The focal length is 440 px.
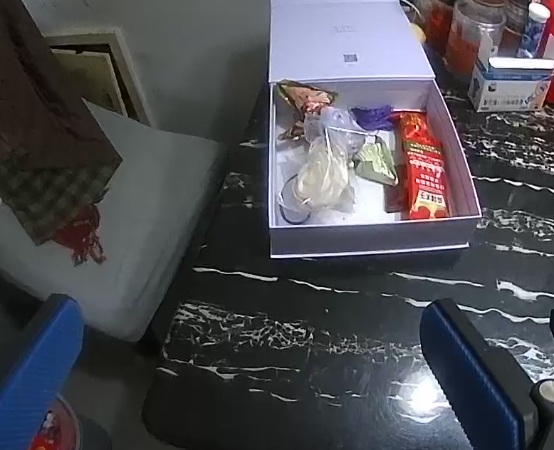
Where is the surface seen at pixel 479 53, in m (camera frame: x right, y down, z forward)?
(0.285, -0.227, 0.525)

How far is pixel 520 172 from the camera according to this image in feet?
1.671

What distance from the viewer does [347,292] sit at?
44.6 cm

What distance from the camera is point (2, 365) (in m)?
0.079

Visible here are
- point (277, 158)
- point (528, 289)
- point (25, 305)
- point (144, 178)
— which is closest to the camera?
point (528, 289)

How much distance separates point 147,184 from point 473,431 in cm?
89.4

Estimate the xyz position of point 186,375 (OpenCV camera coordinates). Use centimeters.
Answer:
(-8.7, 15.0, 40.8)

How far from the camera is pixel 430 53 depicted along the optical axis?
650 mm

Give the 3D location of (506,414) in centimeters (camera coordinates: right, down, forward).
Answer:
(4.7, 4.0, 7.5)

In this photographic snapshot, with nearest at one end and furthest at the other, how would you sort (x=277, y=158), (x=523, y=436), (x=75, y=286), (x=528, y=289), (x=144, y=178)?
1. (x=523, y=436)
2. (x=528, y=289)
3. (x=277, y=158)
4. (x=75, y=286)
5. (x=144, y=178)

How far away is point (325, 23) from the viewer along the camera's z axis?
0.619 meters

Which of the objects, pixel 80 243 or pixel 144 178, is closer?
pixel 80 243

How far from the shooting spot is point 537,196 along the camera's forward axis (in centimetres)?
48.7

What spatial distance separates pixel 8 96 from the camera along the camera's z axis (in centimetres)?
75.4

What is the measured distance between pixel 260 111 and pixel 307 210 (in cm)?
21.1

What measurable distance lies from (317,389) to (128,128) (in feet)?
2.676

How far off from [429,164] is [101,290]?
614 mm

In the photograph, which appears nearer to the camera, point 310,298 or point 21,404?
point 21,404

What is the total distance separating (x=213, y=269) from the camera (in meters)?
0.471

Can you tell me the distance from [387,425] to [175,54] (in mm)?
908

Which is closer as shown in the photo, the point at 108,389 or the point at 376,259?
the point at 376,259

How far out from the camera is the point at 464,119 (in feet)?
1.854

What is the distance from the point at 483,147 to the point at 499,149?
24 mm
